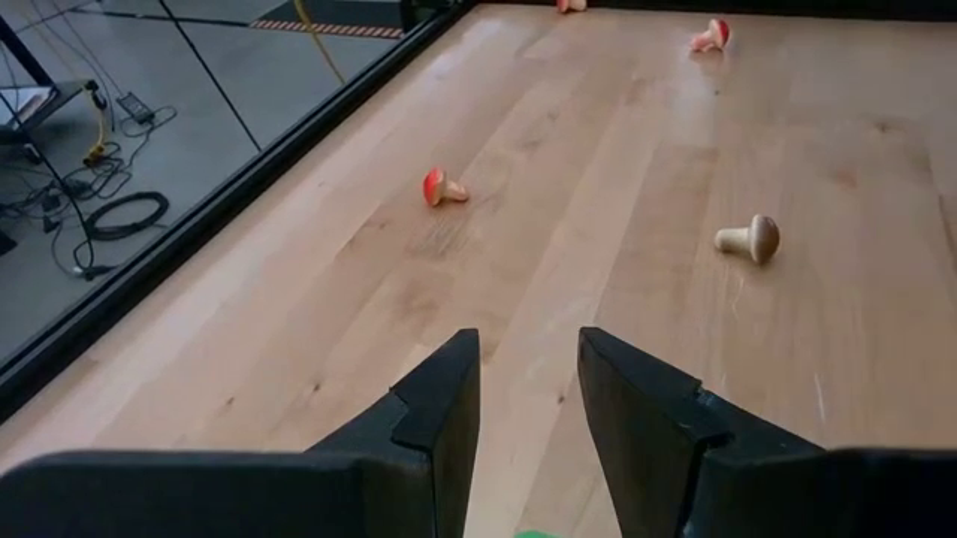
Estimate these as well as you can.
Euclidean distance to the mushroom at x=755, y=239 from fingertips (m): 0.244
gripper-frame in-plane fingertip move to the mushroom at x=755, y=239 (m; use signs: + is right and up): 0.155, -0.025
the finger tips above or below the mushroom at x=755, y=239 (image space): below
